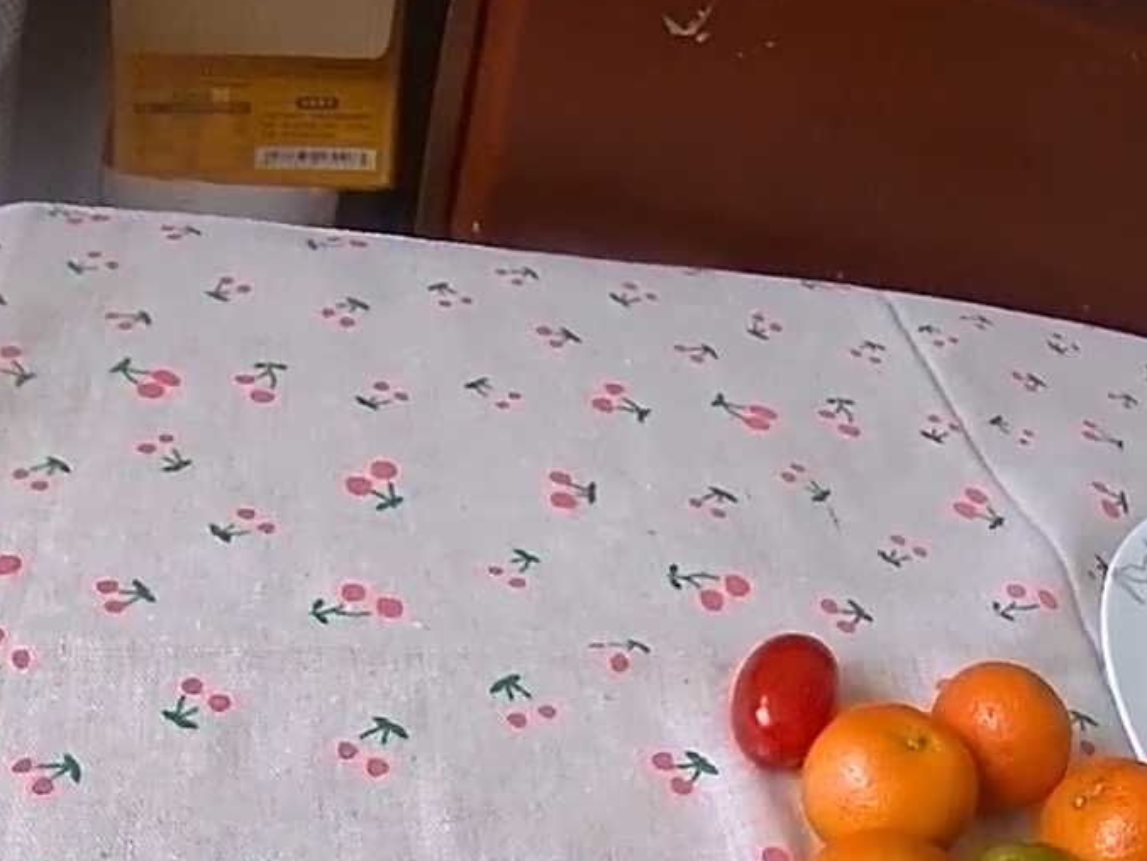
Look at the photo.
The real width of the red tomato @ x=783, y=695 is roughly 0.020 meters.
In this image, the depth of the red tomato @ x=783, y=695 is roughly 0.234 meters.
